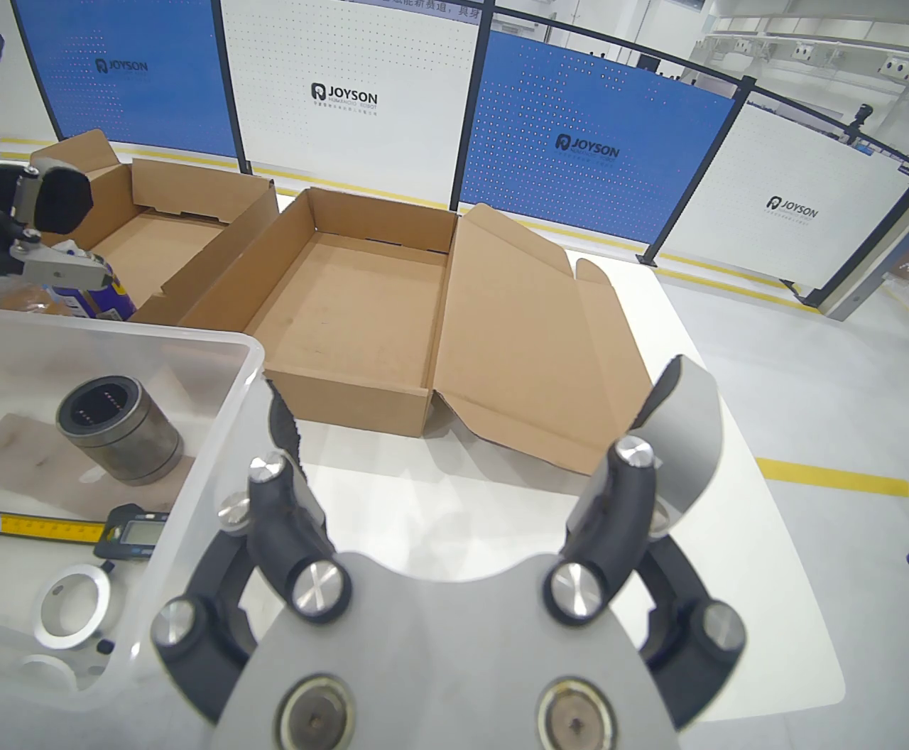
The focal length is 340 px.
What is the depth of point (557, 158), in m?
2.081
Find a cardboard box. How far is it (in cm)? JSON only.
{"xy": [373, 305], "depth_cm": 41.6}
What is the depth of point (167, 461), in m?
0.242
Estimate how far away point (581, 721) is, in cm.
4.3
